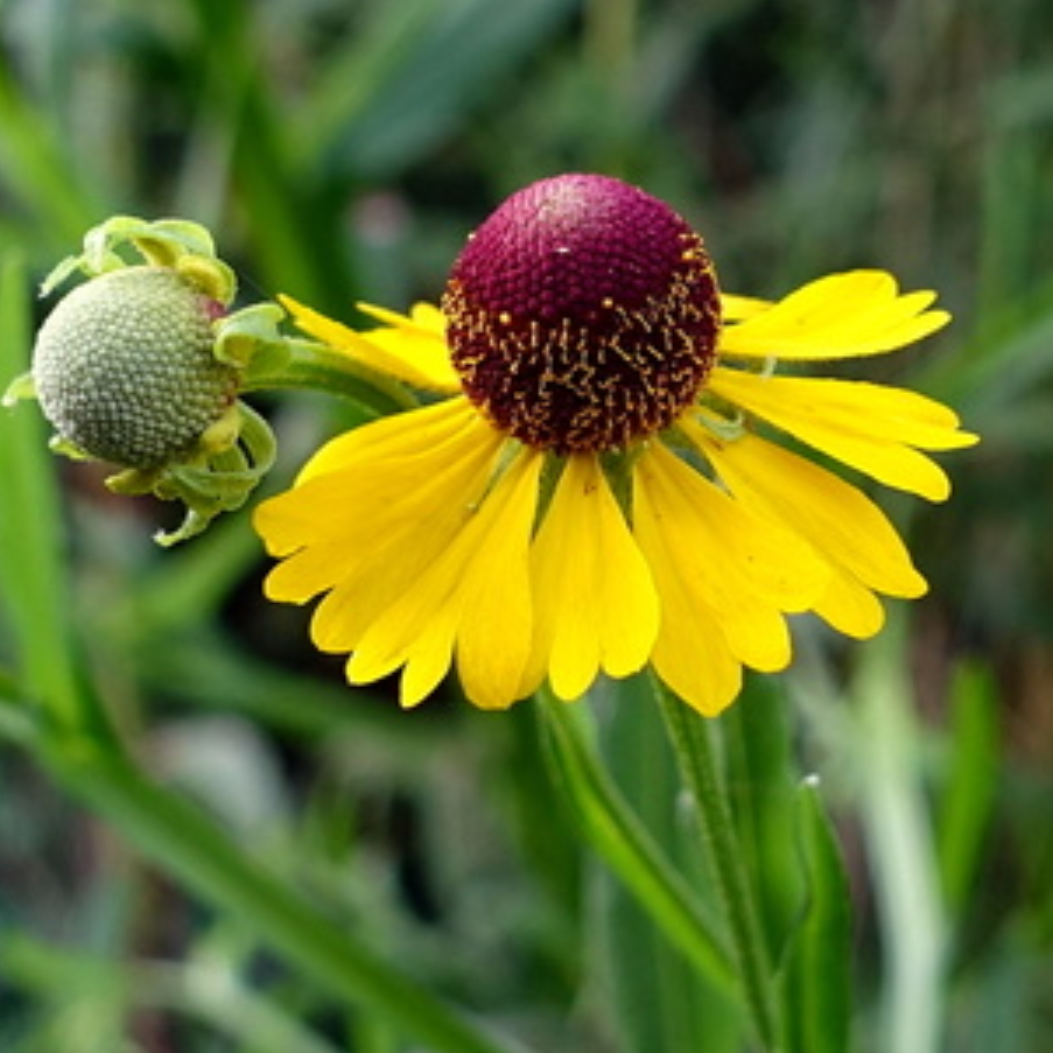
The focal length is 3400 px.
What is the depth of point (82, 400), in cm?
15.1
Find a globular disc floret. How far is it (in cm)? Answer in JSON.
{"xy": [582, 316], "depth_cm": 15.9}
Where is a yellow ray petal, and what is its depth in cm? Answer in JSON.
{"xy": [704, 582], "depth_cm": 15.4}
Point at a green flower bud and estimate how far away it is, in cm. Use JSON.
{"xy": [155, 369], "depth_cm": 15.2}
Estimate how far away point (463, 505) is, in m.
0.161
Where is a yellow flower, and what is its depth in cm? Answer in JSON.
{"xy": [606, 463], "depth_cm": 16.4}
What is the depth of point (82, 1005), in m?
0.298
